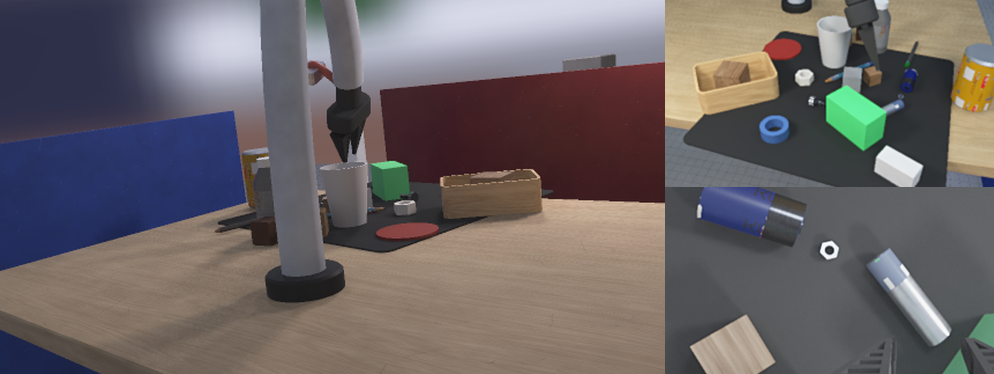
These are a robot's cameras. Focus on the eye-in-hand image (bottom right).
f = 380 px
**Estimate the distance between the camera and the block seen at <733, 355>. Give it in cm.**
19.5

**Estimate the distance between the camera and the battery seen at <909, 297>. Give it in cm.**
22.7

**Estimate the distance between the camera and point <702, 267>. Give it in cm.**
22.4

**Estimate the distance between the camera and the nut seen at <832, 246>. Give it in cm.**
23.6

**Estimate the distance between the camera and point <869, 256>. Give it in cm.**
24.4

